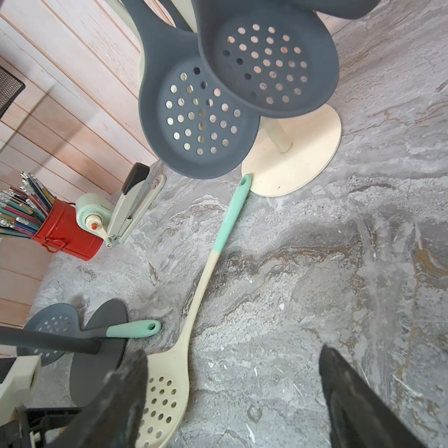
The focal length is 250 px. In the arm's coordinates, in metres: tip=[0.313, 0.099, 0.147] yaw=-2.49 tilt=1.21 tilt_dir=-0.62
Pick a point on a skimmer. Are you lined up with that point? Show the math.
Skimmer: at (164, 392)
Where the gripper would land if lowered vertically: (350, 392)
Offset right in the image ≈ -0.194 m
Offset up in the image ≈ 0.006 m
Image right, in the arm's axes = (cos(yaw), sin(yaw)) = (cos(-2.49), sin(-2.49)) = (-0.795, -0.606)
Image up, in the arm's axes = (-sin(yaw), cos(yaw)) = (0.606, -0.795)
Move = offset right × image right + offset up × image up = -0.194 × (-0.795, -0.606) + 0.006 × (0.606, -0.795) = (0.158, 0.113) m
Target = tip + move = (0.313, 0.099) + (0.158, 0.113) = (0.471, 0.212) m
Length of the move = √(0.158² + 0.113²) = 0.194 m
Lined up (within 0.02 m)? 0.194 ≥ 0.02, so no
